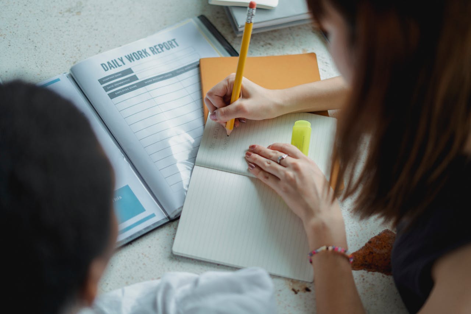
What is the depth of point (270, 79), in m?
0.83
